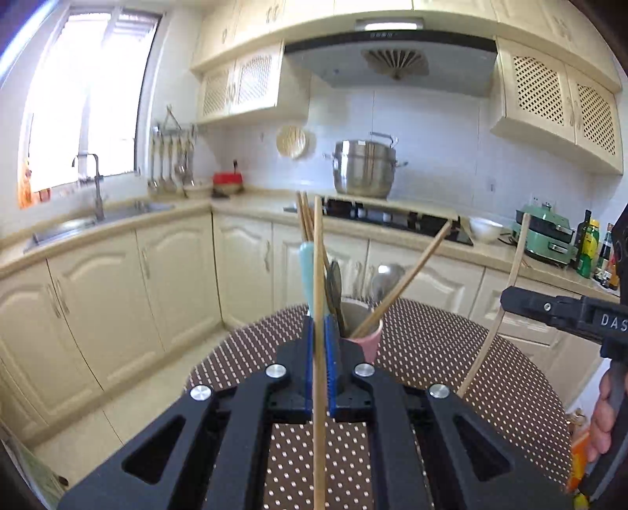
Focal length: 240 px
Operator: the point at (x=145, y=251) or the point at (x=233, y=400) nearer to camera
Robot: The point at (x=233, y=400)
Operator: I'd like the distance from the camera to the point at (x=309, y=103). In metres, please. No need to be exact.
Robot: 1.3 m
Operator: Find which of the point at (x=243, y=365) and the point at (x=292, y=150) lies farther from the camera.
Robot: The point at (x=292, y=150)
